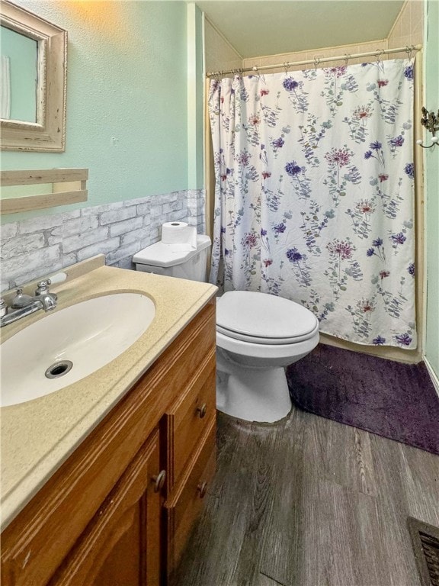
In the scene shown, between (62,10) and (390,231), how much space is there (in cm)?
177

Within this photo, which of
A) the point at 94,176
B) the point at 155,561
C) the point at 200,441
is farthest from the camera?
the point at 94,176

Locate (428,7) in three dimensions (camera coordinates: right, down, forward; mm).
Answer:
(985, -1343, 1522)

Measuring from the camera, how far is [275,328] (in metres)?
1.44

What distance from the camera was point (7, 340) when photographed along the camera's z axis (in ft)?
2.39

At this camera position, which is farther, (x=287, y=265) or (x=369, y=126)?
(x=287, y=265)

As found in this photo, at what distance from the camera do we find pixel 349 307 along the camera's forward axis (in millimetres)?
2039

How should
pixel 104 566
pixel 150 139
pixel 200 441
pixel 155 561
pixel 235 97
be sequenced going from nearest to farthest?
pixel 104 566
pixel 155 561
pixel 200 441
pixel 150 139
pixel 235 97

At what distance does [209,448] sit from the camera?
109cm

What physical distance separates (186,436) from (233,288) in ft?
4.65

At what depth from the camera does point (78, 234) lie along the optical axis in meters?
1.17

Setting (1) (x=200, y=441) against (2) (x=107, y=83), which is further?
(2) (x=107, y=83)

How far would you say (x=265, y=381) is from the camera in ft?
5.10

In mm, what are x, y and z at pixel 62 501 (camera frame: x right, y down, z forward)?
(-221, 294, 457)

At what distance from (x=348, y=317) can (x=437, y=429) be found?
767mm

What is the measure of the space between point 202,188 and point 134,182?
25.5 inches

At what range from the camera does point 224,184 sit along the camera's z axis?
2092mm

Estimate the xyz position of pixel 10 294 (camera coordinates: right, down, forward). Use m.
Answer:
(-0.55, 0.01, 0.85)

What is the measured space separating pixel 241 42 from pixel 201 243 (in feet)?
5.42

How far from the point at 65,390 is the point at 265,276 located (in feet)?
5.55

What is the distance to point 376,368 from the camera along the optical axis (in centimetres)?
196

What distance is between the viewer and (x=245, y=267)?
7.18ft

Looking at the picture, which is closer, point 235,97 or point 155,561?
point 155,561
